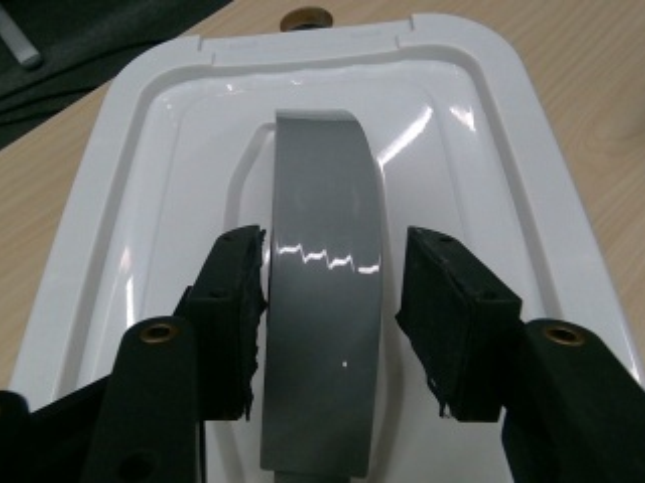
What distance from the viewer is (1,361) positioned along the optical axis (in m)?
0.26

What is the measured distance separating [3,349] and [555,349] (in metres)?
0.31

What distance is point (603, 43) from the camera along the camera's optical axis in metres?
0.37

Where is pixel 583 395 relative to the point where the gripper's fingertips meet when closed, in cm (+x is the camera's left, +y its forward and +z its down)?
(-3.1, -5.4, 1.4)

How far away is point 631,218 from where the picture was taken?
28.6 cm

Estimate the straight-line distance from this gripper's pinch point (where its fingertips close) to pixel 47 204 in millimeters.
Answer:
296

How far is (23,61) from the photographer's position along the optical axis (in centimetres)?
133.4

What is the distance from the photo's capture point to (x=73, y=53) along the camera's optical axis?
1381 mm

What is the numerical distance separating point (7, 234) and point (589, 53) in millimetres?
474

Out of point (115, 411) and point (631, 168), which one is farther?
point (631, 168)

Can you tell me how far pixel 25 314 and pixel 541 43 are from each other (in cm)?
44.4

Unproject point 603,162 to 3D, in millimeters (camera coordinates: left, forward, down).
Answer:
(-191, 308, -54)

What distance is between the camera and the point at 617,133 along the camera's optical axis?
0.32 metres

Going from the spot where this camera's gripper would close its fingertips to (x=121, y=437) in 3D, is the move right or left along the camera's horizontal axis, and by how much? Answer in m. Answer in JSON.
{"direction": "left", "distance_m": 0.026}

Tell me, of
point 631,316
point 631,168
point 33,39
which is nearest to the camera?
point 631,316

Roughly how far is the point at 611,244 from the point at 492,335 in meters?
0.25

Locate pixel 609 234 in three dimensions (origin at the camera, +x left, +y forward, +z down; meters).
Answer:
(-0.178, 0.281, -0.004)

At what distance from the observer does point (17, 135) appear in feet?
3.97

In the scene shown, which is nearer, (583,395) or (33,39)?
(583,395)

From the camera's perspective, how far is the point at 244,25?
0.41m

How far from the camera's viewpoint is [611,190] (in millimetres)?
297

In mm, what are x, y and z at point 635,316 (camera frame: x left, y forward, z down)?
(-175, 255, 42)

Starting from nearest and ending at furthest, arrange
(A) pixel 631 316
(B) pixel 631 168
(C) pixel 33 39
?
(A) pixel 631 316
(B) pixel 631 168
(C) pixel 33 39

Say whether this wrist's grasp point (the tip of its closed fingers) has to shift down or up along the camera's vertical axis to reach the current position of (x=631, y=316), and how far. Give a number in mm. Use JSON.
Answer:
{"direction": "down", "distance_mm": 36}

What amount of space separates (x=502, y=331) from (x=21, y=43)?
179.4cm

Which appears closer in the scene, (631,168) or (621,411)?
(621,411)

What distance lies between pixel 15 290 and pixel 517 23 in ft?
1.48
